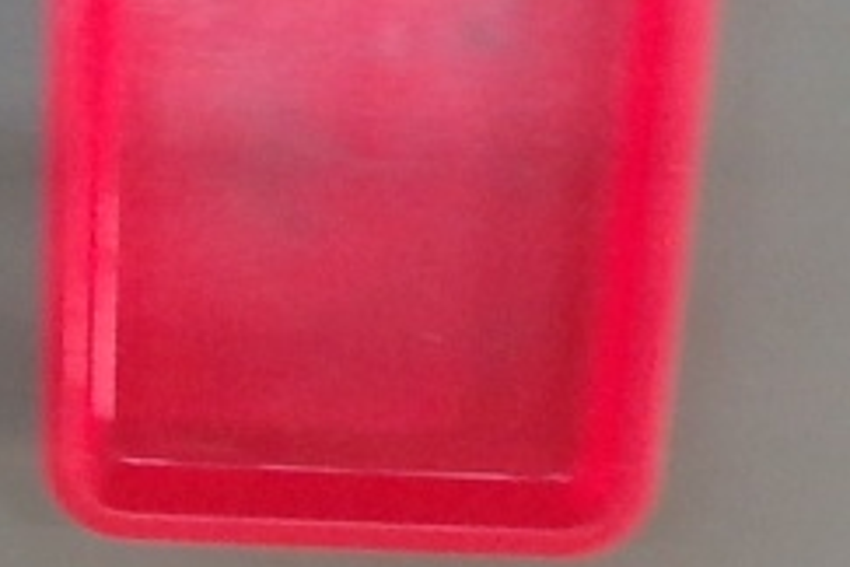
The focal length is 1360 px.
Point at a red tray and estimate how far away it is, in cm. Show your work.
Position in the image: (383, 5)
Opposite edges: (53, 136), (696, 166)
Size in the image = √((696 − 53)² + (166 − 136)²) = 644 px
True size ≈ 26.3 cm
Depth = focal length × true size / size in the image = 1360 × 26.3 / 644 = 55.5 cm
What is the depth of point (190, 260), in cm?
58.9
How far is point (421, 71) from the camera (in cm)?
57.2
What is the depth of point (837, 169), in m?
0.581
